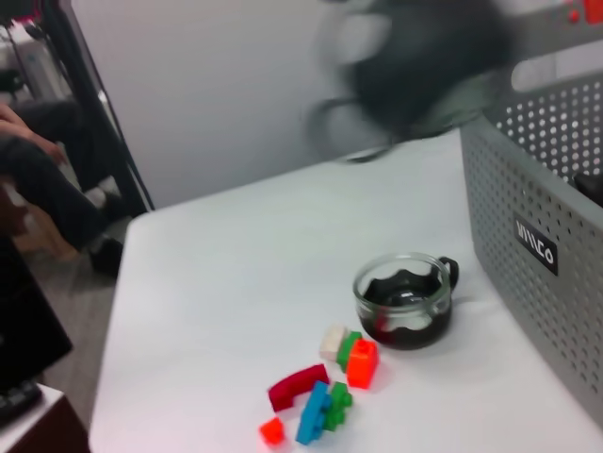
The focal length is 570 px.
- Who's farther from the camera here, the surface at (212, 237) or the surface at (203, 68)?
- the surface at (203, 68)
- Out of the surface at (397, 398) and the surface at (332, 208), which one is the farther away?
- the surface at (332, 208)
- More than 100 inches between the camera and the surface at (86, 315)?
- no
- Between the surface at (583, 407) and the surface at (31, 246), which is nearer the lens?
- the surface at (583, 407)
